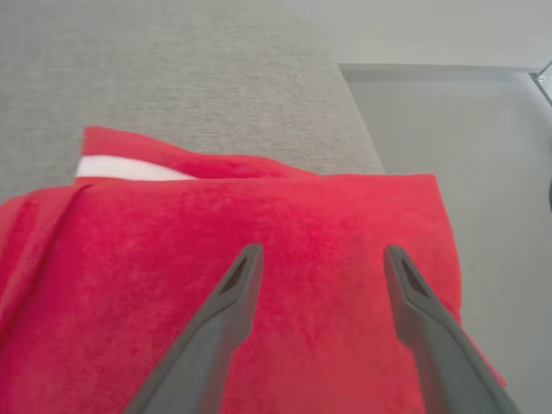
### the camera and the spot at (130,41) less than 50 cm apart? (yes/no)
yes

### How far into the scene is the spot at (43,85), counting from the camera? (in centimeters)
19.9 cm

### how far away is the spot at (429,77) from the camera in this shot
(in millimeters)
706 mm

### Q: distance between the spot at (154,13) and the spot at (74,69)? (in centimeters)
9.0 cm

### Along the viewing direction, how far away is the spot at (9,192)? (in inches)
6.4 in

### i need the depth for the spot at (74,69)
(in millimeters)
210 mm

